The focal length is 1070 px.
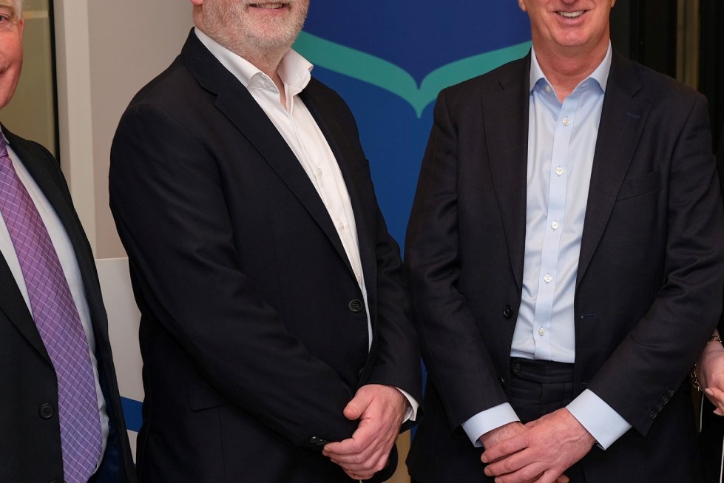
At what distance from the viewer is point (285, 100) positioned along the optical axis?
226 centimetres

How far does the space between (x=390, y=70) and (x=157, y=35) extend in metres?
0.79

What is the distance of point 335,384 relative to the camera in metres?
2.06

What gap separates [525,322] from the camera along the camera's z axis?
223 cm

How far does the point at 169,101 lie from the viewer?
6.68 feet

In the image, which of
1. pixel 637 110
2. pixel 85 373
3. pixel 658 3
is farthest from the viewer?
pixel 658 3

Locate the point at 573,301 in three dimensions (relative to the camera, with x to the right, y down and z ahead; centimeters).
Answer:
(43, 12, 218)

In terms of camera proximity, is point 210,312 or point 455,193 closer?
point 210,312

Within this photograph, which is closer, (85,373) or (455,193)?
(85,373)

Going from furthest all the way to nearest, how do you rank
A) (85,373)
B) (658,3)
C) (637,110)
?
1. (658,3)
2. (637,110)
3. (85,373)

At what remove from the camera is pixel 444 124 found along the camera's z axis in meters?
2.38

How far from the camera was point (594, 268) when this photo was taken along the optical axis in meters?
2.16

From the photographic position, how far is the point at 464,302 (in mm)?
2273

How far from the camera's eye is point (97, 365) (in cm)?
200

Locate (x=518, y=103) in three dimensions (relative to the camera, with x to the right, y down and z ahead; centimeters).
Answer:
(34, -30, 231)

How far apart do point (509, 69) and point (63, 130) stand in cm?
154

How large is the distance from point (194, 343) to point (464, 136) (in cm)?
76

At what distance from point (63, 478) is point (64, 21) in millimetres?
1808

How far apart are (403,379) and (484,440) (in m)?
0.21

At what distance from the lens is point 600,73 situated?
2265 millimetres

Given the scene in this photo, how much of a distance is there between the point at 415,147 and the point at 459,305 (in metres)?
1.46

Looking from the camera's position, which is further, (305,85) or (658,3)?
(658,3)

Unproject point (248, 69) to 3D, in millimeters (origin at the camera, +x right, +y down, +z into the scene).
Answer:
(-227, -344, 2140)
